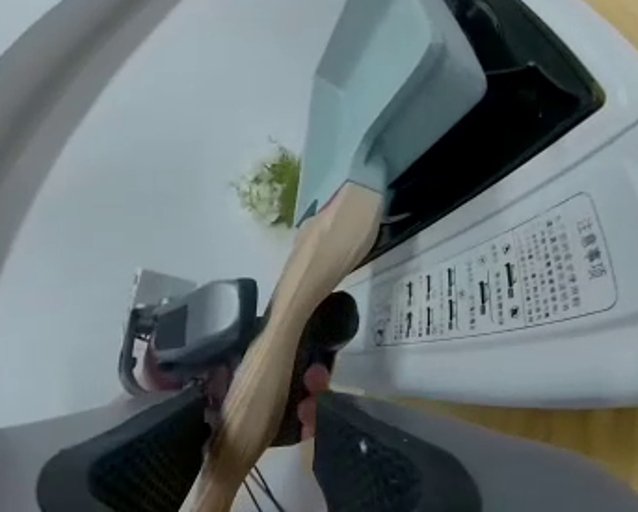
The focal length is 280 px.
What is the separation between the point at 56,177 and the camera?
0.368 m

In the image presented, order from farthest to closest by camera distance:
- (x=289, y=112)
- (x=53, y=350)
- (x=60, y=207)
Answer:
(x=289, y=112) → (x=60, y=207) → (x=53, y=350)

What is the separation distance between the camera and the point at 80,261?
35.5cm

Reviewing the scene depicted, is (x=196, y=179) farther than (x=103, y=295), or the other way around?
(x=196, y=179)

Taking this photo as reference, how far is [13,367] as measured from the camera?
0.258 m

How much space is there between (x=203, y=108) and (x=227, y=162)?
6.20 inches

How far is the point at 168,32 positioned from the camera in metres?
0.580

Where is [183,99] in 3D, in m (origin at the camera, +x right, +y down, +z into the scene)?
(-0.288, -0.355, 0.528)

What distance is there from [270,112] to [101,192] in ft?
1.349

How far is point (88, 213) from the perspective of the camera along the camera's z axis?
1.249 ft

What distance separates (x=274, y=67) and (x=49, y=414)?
2.947 feet

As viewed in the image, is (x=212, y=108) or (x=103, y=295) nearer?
(x=103, y=295)

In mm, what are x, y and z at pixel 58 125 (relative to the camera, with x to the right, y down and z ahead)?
(-525, -281, 392)

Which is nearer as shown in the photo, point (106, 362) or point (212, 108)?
point (106, 362)

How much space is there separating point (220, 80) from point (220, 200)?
33.7 centimetres

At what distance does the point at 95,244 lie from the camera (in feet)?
1.225

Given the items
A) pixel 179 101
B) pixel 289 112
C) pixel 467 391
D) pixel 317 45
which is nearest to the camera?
pixel 467 391

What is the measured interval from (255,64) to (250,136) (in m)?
0.265

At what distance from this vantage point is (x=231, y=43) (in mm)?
644

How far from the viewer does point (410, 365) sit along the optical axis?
209 millimetres

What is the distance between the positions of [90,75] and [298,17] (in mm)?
702

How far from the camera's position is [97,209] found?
390 mm

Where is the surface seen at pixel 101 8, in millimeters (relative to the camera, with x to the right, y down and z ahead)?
(-542, -691, 460)
